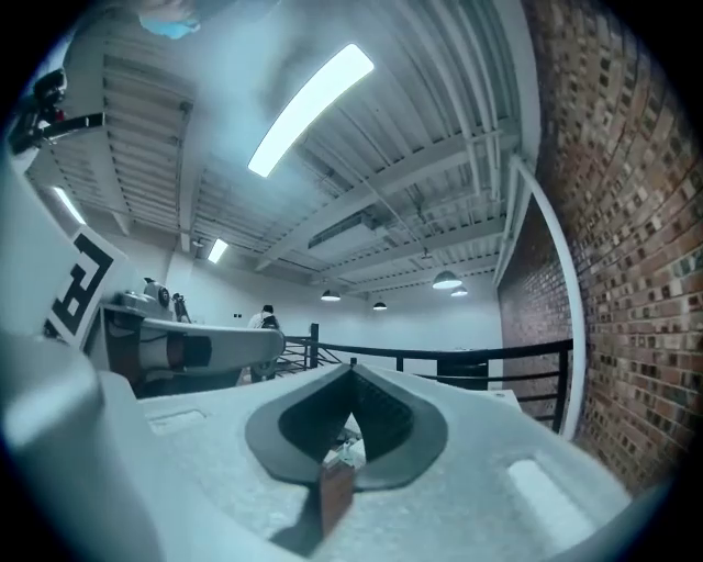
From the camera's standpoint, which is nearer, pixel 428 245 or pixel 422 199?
pixel 422 199

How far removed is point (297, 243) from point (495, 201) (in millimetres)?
3131

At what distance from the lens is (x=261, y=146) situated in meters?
0.920

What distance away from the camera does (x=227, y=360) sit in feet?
0.299

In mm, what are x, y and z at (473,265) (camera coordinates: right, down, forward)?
(3500, -526, 4198)

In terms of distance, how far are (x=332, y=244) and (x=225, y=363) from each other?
3019 mm

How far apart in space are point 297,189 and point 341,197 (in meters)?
0.633

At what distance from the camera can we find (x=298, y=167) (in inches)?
68.54

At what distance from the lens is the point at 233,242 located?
3417 millimetres

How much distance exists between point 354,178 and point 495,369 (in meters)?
7.283

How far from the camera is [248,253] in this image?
12.936 feet

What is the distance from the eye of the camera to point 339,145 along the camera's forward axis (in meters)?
1.490

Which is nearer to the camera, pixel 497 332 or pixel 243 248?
pixel 243 248

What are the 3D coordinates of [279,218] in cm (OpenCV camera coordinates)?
(-132.0, -115.2, 272.8)

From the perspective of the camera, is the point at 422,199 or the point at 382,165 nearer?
the point at 382,165

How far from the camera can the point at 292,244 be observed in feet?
9.732

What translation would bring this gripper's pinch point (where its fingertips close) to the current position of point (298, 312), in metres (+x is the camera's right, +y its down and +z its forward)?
(-1.755, 0.882, 5.026)

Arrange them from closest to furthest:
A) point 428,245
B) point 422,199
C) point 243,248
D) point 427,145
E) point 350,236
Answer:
1. point 427,145
2. point 422,199
3. point 350,236
4. point 428,245
5. point 243,248

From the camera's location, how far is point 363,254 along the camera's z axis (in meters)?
4.140

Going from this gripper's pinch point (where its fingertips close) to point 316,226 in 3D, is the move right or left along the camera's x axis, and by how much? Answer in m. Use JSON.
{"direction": "left", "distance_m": 0.560}

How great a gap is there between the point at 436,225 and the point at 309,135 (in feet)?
8.460

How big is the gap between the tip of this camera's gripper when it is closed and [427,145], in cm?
218.4

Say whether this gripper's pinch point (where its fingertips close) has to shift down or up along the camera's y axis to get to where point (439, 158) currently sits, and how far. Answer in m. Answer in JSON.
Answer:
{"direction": "up", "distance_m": 1.287}

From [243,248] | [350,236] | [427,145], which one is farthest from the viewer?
[243,248]

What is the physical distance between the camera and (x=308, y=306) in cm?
541.7

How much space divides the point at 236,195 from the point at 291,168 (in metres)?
1.070

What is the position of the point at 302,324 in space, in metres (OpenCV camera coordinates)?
(-1.634, 1.332, 5.157)
